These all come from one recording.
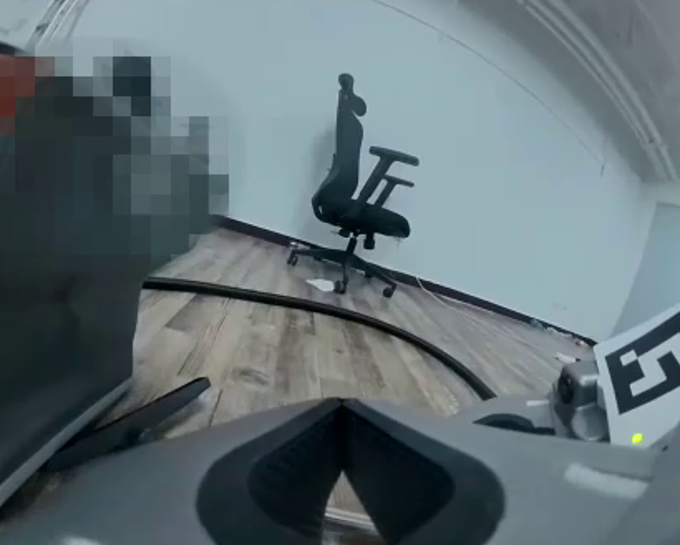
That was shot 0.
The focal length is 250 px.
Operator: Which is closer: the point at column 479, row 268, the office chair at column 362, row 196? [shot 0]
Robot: The office chair at column 362, row 196 is closer.
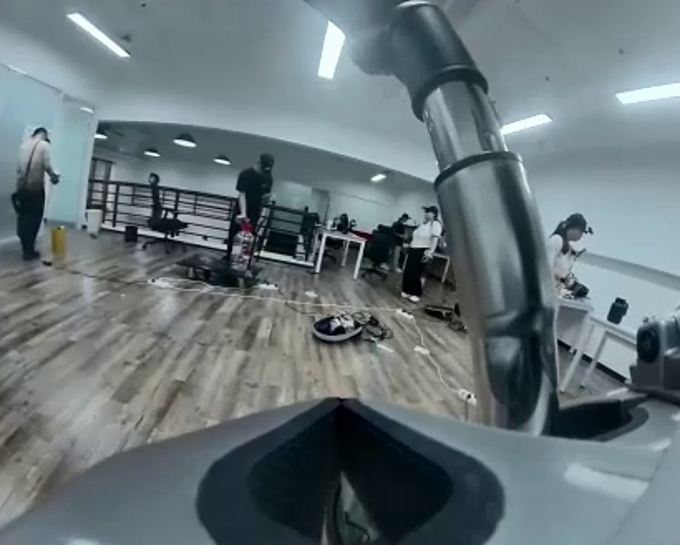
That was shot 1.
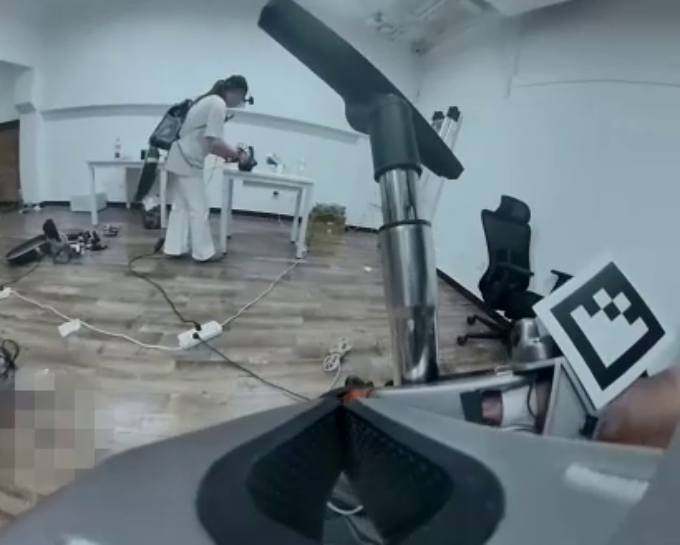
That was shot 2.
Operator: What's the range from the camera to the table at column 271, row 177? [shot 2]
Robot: Somewhere near 204 cm.
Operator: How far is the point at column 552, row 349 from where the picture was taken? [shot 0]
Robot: About 165 cm from the camera.
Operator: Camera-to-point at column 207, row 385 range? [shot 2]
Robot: 95 cm, roughly.
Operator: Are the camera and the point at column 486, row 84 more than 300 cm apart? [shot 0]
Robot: no
